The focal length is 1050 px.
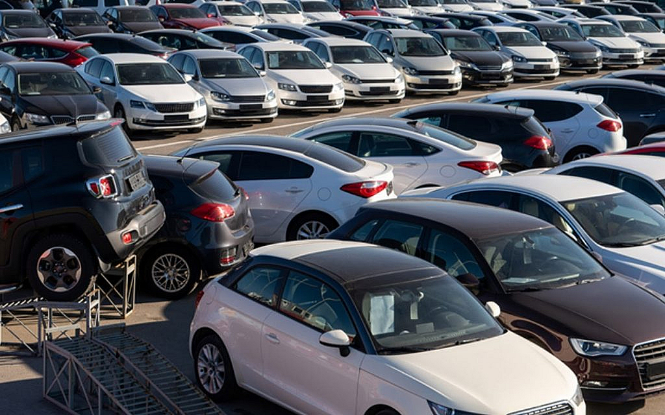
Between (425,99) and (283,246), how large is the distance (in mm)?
18428

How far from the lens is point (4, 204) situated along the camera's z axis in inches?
408

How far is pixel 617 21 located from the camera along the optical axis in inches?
1400

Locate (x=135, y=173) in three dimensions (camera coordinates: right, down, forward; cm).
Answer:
(-205, -36, 1094)

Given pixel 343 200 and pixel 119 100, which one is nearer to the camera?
pixel 343 200

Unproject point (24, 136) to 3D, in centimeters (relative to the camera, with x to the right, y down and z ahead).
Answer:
(-311, -72, 1061)

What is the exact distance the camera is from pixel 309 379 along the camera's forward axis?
7.68 metres

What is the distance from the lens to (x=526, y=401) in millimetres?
6875

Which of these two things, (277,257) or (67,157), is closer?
(277,257)

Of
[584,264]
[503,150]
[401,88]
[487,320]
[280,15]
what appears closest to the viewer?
[487,320]

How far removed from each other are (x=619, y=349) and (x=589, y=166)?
499 centimetres

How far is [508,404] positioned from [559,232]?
129 inches

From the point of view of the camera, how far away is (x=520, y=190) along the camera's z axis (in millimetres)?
11117

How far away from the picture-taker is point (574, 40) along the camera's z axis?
32.5 m

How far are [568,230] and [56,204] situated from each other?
5160 mm

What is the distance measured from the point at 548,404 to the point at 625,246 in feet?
13.1

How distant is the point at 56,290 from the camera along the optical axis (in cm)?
1059

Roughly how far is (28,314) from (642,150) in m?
8.35

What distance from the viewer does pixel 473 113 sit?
16641 mm

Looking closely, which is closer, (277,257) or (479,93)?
(277,257)

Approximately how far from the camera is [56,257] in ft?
34.6

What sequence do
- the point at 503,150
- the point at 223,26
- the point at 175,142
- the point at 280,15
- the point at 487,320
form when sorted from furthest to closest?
the point at 280,15 > the point at 223,26 > the point at 175,142 > the point at 503,150 > the point at 487,320

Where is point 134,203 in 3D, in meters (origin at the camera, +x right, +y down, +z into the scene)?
(-2.03, -0.04, 10.76)
